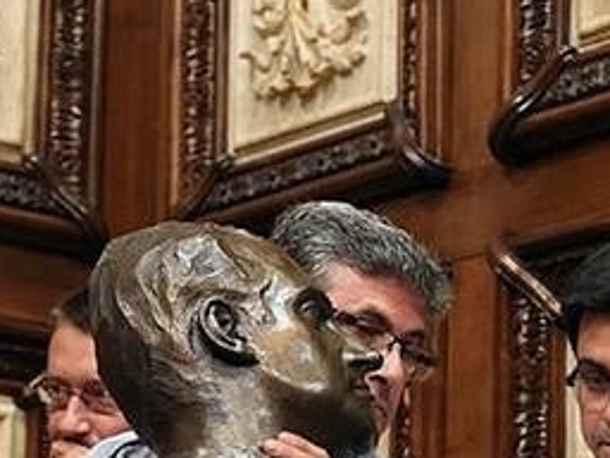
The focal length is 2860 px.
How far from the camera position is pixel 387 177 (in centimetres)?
481

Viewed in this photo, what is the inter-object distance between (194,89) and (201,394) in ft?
9.84

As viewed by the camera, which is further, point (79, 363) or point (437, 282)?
point (79, 363)

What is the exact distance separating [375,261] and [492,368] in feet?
6.48

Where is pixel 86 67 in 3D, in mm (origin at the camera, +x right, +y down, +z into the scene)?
(-401, -296, 5318)

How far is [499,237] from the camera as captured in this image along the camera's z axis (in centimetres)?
461

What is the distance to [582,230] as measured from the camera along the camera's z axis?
14.5 feet

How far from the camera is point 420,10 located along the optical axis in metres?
4.81

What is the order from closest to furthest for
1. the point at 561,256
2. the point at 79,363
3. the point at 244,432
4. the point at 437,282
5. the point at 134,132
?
the point at 244,432, the point at 437,282, the point at 79,363, the point at 561,256, the point at 134,132

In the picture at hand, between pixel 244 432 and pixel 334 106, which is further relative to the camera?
pixel 334 106

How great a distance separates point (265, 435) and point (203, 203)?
289cm

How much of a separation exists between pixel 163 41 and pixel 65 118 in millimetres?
228

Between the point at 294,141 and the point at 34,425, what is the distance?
0.70m

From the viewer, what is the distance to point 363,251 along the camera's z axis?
2613mm

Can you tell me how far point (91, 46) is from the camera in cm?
533

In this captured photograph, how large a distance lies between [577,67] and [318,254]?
1946 millimetres

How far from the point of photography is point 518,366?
453 cm

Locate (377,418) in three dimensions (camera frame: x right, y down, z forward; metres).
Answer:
(0.06, 0.17, 2.51)

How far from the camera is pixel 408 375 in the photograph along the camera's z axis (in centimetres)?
267

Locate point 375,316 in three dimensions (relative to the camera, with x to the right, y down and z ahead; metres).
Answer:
(0.06, 0.08, 2.62)

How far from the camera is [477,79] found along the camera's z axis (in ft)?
15.5

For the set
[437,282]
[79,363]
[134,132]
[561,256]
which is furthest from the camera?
[134,132]

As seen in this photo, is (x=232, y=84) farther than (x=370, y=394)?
Yes
